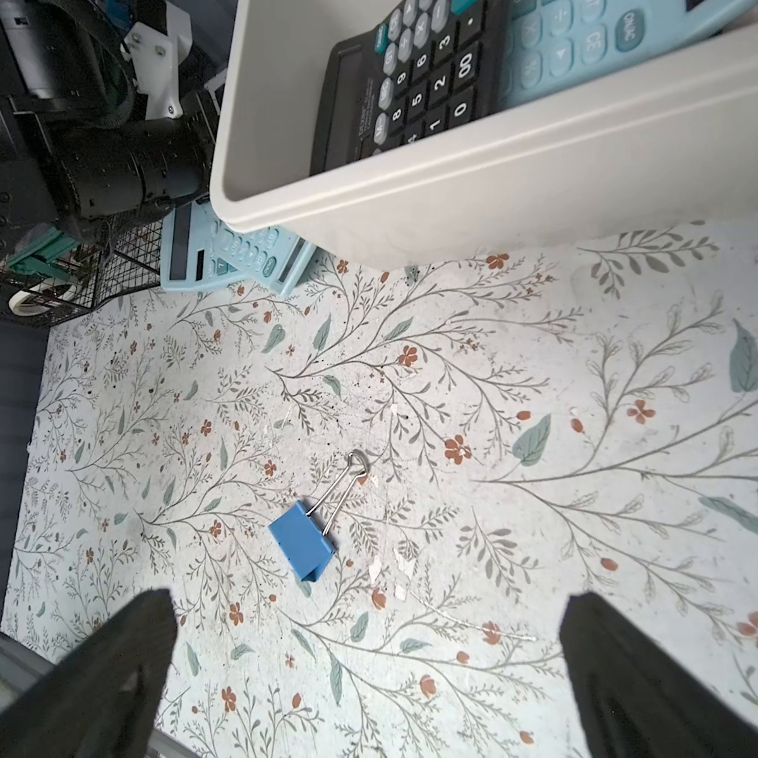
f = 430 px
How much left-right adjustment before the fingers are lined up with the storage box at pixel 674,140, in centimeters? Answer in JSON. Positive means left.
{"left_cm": -10.8}
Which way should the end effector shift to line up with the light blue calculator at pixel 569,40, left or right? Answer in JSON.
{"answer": "right"}
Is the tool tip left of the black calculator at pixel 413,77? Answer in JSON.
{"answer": true}
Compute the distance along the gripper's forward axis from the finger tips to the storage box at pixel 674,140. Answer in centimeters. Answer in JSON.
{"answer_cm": 11.0}
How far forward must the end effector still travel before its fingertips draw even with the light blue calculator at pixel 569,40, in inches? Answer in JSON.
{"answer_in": 7.4}
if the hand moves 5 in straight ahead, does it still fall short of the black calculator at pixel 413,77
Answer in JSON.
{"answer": true}
